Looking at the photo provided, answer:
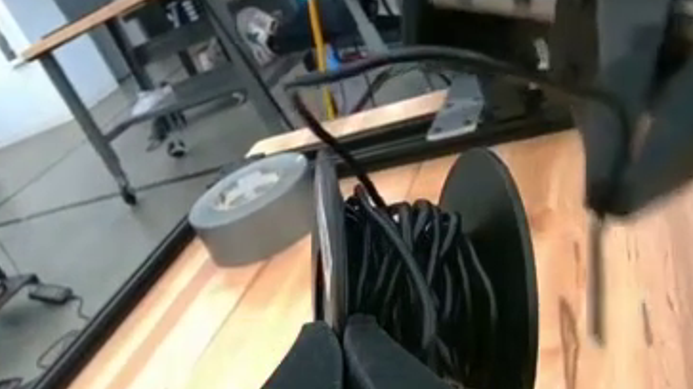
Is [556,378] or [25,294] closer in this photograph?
[556,378]

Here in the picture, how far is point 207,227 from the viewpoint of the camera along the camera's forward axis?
0.611 m

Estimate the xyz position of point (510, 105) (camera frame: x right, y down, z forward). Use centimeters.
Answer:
(15.5, -8.4, 62.0)

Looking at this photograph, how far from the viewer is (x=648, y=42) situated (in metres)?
0.168

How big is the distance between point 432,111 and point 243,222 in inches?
9.85

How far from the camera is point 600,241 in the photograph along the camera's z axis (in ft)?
1.400

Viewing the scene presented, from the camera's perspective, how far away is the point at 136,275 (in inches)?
25.57

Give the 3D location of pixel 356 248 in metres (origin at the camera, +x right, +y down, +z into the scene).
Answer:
(0.002, 0.012, 0.131)

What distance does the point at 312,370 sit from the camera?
0.079 meters

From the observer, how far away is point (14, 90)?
5.443 metres

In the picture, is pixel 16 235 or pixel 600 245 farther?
pixel 16 235

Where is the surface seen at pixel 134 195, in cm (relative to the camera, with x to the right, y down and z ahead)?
(-120.2, 0.6, 341.6)

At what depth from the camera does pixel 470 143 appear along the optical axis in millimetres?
632

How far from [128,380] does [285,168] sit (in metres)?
0.268

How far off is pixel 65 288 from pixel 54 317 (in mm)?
156

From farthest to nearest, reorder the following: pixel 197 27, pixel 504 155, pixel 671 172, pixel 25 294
pixel 197 27, pixel 25 294, pixel 504 155, pixel 671 172

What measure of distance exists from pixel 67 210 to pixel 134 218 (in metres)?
0.849

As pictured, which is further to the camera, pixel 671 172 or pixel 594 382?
pixel 594 382

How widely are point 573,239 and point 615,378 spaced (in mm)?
134

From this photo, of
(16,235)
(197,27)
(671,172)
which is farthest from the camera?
(16,235)

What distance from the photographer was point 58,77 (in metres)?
3.127

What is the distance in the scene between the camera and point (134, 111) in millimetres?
3454

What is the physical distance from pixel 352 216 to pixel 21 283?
115.27 inches
